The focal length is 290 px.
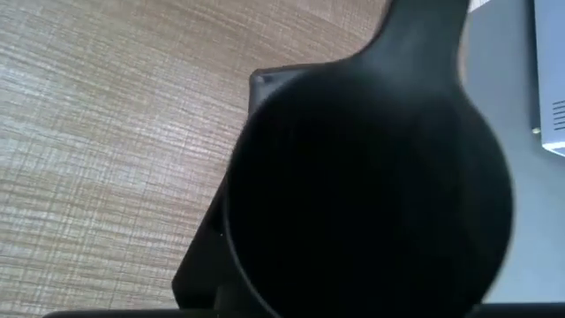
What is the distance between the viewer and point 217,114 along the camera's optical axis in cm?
16.7

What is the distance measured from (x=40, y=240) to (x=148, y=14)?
0.417 ft

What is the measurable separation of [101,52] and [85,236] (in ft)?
0.305

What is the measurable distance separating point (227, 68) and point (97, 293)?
0.445 ft

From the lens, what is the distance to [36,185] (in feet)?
0.429

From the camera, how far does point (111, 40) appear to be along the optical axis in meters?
0.151

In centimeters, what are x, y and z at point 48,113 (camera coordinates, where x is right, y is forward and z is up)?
(-11.2, 13.6, 2.1)

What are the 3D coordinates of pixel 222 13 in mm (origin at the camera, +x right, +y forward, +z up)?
(-36, 177, 89)

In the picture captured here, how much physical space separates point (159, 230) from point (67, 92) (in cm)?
8.2

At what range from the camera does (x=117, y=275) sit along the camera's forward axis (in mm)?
138

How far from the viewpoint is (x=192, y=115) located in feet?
0.530

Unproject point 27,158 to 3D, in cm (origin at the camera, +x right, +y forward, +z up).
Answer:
(-11.7, 13.1, -0.1)

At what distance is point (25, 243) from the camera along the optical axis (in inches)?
4.98

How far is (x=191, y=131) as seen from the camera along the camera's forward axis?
160mm

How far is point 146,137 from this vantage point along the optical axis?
15.1 centimetres

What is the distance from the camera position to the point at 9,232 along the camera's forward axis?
0.125 meters

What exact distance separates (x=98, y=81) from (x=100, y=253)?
86 millimetres

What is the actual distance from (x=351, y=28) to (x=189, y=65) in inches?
4.92
